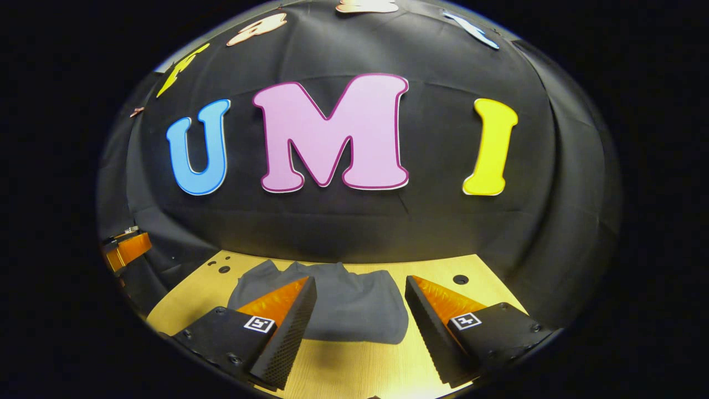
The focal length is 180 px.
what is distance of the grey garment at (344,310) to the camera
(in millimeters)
~373 mm

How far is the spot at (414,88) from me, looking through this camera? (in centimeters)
~29 cm

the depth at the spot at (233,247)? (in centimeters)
~59 cm

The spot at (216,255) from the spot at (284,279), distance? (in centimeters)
~42 cm

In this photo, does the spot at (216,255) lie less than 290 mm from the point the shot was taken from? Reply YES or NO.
NO

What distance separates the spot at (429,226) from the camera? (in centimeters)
~49 cm

